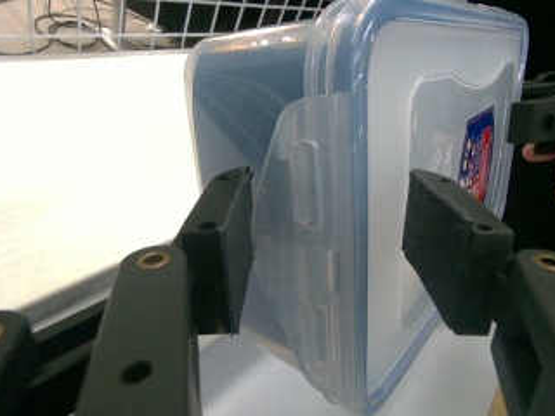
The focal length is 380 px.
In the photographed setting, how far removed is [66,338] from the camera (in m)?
0.072

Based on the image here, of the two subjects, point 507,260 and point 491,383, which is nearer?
point 507,260

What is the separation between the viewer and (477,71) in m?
0.189

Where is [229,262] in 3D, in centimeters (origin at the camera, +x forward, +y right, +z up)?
(8.6, -1.1, -1.2)

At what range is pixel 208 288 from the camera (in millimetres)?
85

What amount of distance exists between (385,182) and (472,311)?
0.206 feet

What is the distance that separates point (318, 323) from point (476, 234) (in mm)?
77

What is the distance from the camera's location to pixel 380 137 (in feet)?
0.417

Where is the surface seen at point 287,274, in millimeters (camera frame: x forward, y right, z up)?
(142, 4, -25)

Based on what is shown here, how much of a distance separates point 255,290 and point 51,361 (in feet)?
0.325

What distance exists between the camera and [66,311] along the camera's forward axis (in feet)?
1.048

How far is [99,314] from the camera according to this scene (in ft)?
0.251

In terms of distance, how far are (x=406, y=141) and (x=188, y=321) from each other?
119 mm

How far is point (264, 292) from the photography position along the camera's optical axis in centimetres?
15.8

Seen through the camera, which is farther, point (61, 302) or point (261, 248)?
point (61, 302)

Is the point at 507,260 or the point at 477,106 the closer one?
the point at 507,260

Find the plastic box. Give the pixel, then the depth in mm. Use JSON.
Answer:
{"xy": [422, 103], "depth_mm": 156}

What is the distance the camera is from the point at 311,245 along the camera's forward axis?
12.6cm
